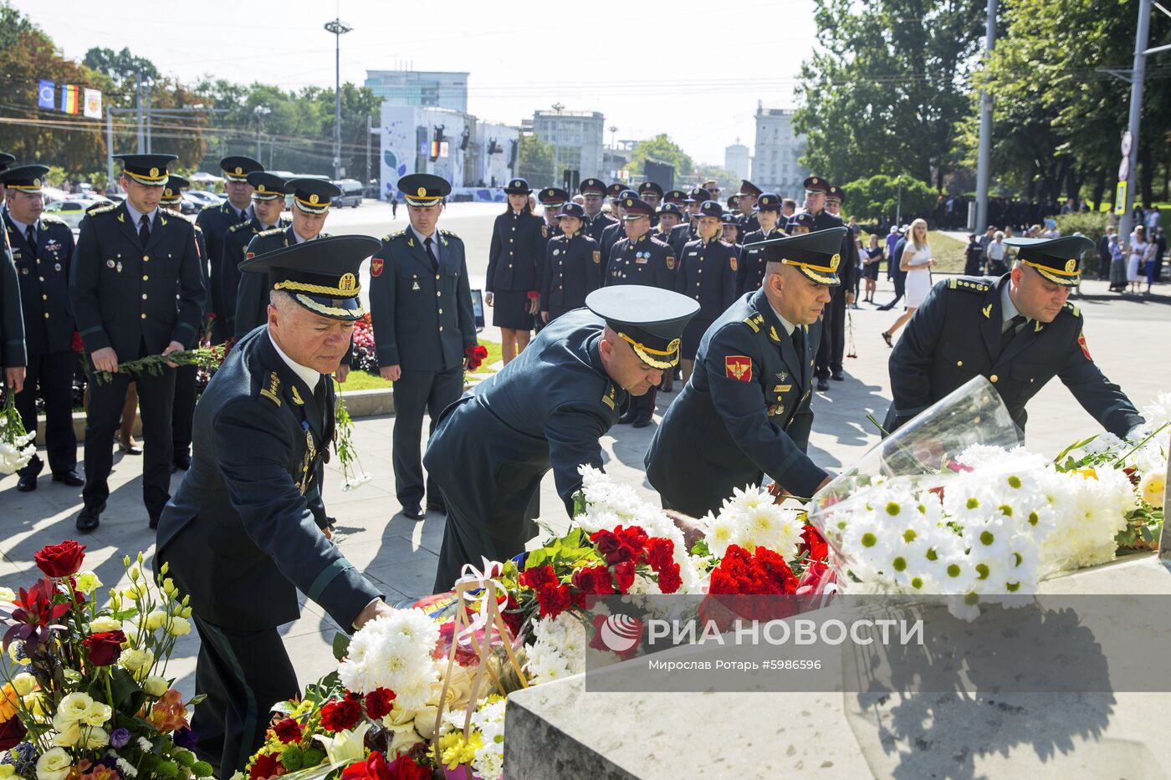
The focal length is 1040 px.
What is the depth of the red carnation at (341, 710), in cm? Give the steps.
Edge pixels: (320, 712), (361, 712)
True size ≈ 8.6 cm
Apparent size = 361 - 320 = 41 px
Distance from the camera = focal length * true size / apparent size = 1040 * 8.6 / 41 = 218.1 cm
